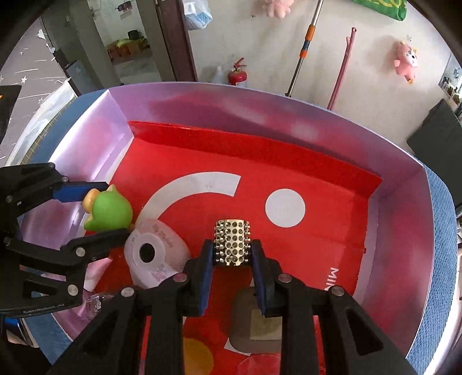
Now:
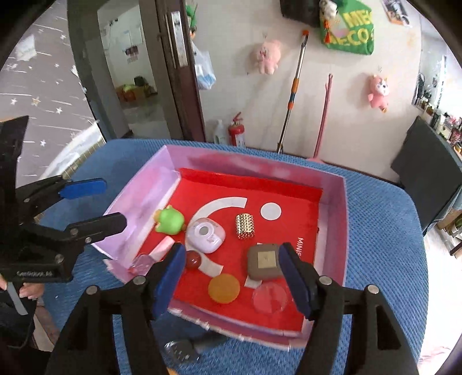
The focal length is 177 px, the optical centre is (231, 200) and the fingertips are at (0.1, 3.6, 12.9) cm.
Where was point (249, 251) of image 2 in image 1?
[237, 298]
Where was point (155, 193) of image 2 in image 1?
[93, 162]
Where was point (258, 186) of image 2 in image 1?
[263, 153]
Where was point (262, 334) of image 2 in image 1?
out of view
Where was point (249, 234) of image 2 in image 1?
[240, 259]
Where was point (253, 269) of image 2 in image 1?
[240, 335]
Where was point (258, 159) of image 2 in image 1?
[265, 100]
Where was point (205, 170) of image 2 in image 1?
[173, 122]
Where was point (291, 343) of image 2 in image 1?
out of view
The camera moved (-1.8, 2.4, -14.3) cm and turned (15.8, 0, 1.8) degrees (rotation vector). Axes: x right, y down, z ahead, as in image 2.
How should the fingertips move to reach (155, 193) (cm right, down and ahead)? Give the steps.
Match in image 1: (93, 162)
Lens distortion: too large to triangulate
Depth by eye ≈ 31.2 cm
Right of the camera ≈ -14.3 cm
Down from the camera ≈ -1.3 cm
Offset = (right, down, depth) - fingertips = (-14.3, -1.3, 31.2) - (0.1, 3.6, 12.9) = (-14.4, -4.9, 18.3) cm
Between the fingers? no
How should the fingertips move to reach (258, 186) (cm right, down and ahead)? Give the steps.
Match in image 1: (263, 153)
Lens distortion: small
Without the rotation = (263, 153) rotated by (-15.8, 0, -1.8) degrees = (261, 202)
Disparity in y = 202 - 186 = 16 px
Pixels from centre = 202 - 200 = 2 px
Depth = (focal length * move down - pixels from centre * move ahead) / disparity = (177 * 2.4 - 2 * (-14.3)) / 16 = (424.8 - (-28.6)) / 16 = 453.4 / 16 = 28.3 cm
Right of the camera = (x - centre x) * depth / focal length = (258 - 231) * 28.3 / 177 = 4.3 cm
Down from the camera = (y - centre y) * depth / focal length = (186 - 200) * 28.3 / 177 = -2.2 cm
Offset = (right, down, depth) - fingertips = (4.3, -2.2, 28.3) - (0.1, 3.6, 12.9) = (4.2, -5.8, 15.4) cm
Between the fingers? no
